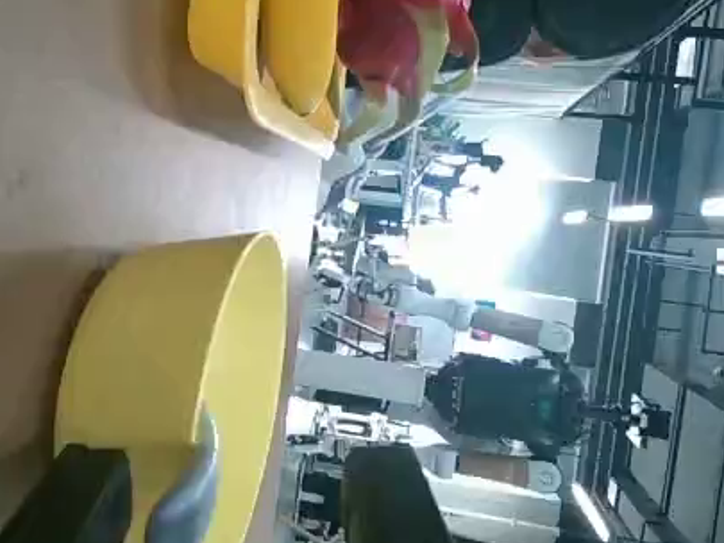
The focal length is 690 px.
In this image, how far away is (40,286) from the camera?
0.18 meters

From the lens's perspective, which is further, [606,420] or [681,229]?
[681,229]

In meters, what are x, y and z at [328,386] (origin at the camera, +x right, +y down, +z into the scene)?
(-0.118, 0.386, 2.339)

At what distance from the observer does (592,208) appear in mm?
6602

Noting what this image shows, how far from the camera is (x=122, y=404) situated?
179 millimetres

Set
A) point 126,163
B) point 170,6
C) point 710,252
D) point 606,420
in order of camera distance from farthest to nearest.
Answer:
point 710,252, point 606,420, point 170,6, point 126,163

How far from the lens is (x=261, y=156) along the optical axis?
0.40 metres

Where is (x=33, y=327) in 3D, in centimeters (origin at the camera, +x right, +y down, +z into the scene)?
(-8.7, 1.5, 17.4)

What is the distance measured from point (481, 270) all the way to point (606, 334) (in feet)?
4.33

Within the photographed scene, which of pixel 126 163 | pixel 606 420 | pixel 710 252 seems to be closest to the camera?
pixel 126 163

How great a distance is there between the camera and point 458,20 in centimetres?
38.3

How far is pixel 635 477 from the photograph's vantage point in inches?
255.41

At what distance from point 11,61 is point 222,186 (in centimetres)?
18.4

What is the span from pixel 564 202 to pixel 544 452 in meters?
4.79

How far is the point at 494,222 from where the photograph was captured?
6.56 m

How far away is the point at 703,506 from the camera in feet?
19.18

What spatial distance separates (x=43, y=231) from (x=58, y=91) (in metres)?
0.04

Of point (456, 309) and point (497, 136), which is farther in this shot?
point (497, 136)

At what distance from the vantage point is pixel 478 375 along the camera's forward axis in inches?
83.81

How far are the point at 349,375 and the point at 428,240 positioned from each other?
4.22 m

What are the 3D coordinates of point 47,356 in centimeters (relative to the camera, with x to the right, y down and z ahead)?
(-8.7, 2.4, 18.4)

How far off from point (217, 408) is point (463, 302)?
200.5cm

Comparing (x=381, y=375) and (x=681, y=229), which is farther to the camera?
(x=681, y=229)
